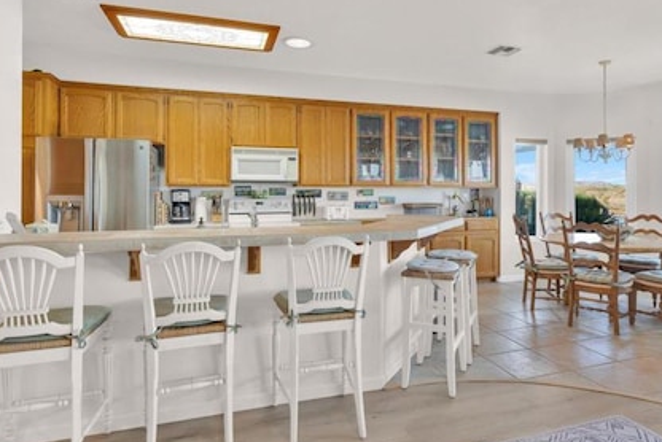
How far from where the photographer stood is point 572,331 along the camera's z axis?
3.95 m

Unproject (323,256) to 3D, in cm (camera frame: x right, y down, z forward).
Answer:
(-3, 18, 234)

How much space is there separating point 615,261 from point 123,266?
12.9ft

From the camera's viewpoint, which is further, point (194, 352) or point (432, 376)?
point (432, 376)

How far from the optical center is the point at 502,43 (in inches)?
161

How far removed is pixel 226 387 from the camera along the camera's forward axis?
2209mm

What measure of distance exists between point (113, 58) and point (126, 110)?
1.79 feet

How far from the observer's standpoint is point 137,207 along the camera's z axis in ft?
14.2

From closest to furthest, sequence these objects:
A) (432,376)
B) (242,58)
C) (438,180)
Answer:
(432,376) < (242,58) < (438,180)

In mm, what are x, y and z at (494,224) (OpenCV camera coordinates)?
(2236, 48, 6065)

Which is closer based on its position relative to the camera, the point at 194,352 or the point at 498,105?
the point at 194,352

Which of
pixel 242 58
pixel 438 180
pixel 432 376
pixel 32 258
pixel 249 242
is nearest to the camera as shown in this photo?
pixel 32 258

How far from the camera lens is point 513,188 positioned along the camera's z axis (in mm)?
6223

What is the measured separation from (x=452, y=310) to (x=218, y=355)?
1.39 m

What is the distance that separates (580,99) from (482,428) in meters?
5.43

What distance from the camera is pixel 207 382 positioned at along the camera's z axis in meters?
2.35

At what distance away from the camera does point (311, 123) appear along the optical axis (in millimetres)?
5413

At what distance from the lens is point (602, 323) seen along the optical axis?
4.17 metres

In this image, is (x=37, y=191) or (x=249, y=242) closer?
(x=249, y=242)

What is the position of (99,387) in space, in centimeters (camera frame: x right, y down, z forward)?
(-119, 86, 254)

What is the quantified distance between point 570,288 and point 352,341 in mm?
2793

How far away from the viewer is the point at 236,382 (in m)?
2.73

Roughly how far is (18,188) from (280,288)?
1.74 metres
